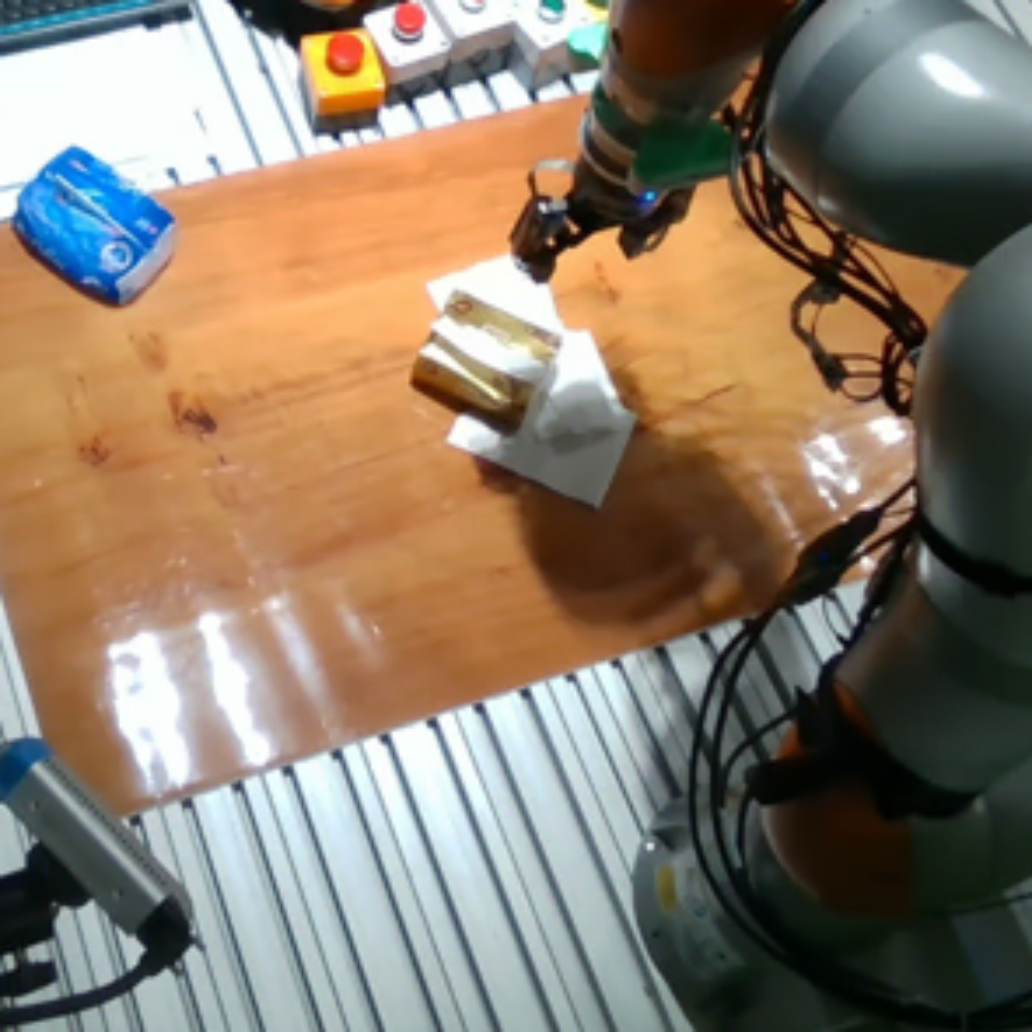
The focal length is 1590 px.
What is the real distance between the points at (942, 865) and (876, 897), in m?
0.045
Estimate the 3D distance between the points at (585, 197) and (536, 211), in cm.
4.0
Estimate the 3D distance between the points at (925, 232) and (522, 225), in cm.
45.5
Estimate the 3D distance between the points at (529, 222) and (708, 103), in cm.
20.6
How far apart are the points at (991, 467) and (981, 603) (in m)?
0.125
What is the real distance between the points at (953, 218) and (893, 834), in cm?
35.8
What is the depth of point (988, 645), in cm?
84.6
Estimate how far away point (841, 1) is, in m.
0.875
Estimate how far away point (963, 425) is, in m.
0.737
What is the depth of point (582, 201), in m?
1.232
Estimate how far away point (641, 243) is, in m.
1.329
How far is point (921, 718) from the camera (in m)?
0.896
